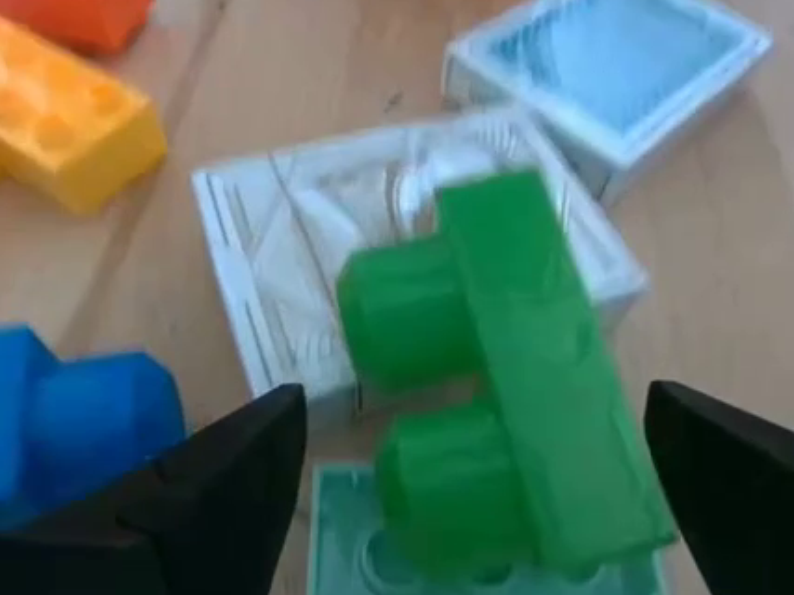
depth from camera for the white flat ribbed card at <291, 216>
(A) 8 centimeters (B) 14 centimeters
B

Please say if the white flat ribbed card at <291, 216> is on the left or right of the tool.
(A) right (B) left
B

From the tips of the fingers, how far is it to the green plastic two-stud brick at <489, 383>?
(A) 3 centimeters (B) 2 centimeters
B

in gripper-cam coordinates, is the white flat ribbed card at <291, 216> an up move or a down move?
(A) down (B) up
B

